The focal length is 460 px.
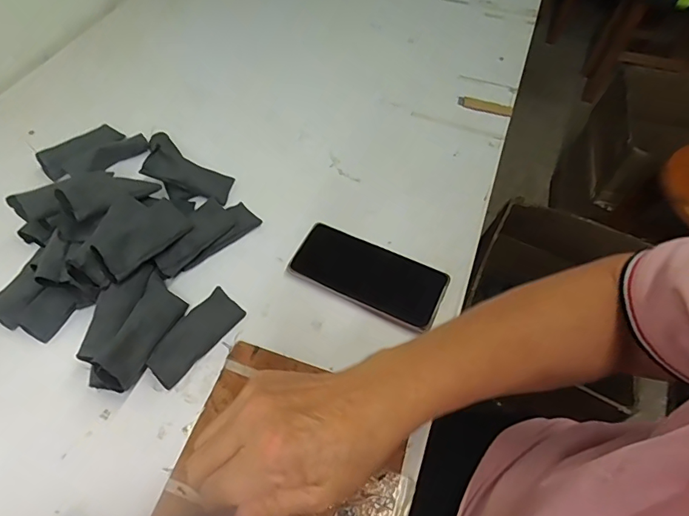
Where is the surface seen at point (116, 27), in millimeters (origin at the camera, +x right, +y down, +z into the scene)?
(-424, -427, 821)

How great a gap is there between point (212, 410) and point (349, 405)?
21.4 cm

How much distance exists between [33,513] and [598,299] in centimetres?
45.5

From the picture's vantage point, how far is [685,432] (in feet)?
0.760

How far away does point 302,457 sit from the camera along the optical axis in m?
0.205

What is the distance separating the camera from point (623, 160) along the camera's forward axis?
1124 millimetres

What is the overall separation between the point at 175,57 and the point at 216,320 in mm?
743

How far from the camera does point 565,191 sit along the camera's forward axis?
1.669 meters

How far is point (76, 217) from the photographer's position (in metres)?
0.425

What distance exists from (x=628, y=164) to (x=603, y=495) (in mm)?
1075

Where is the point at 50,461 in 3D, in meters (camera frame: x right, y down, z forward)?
(-0.252, 0.174, 0.375)

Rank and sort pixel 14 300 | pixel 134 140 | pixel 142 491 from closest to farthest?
pixel 142 491, pixel 14 300, pixel 134 140

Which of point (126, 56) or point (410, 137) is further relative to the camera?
point (126, 56)

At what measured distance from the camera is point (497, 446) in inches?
17.81

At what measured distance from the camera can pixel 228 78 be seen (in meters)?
1.022

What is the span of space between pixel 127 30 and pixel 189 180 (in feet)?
1.695

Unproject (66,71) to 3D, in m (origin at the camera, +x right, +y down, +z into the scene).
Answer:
(-0.482, -0.323, 0.762)

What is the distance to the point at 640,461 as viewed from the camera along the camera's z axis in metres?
0.246

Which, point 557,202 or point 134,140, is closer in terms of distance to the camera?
point 134,140

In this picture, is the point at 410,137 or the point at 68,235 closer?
the point at 68,235

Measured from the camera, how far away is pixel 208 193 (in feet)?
1.760

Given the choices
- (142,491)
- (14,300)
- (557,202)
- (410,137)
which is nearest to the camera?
(142,491)

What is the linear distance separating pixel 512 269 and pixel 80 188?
883 millimetres
